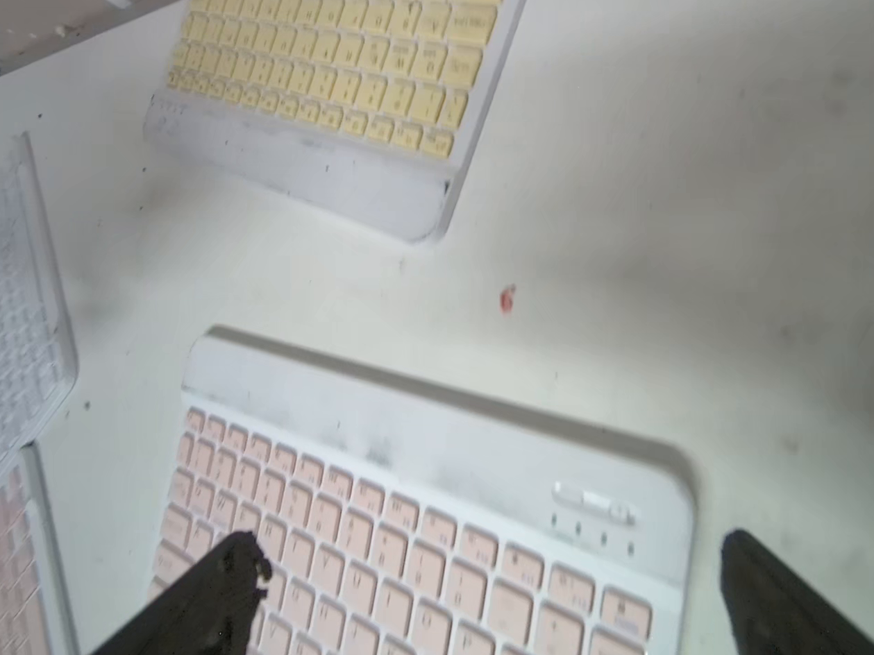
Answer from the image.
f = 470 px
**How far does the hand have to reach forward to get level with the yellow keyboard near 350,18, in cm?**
About 20.6 centimetres along the axis.

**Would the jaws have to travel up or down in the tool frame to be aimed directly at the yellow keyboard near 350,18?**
Go up.

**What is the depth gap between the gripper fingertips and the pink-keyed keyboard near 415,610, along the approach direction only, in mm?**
43 millimetres ahead.

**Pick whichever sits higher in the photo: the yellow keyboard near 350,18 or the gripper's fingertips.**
In the photo, the yellow keyboard near 350,18 appears higher than the gripper's fingertips.

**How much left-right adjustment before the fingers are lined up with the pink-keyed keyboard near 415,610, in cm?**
Approximately 2.8 centimetres left.

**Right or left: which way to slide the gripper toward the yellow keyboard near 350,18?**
Left, I think.

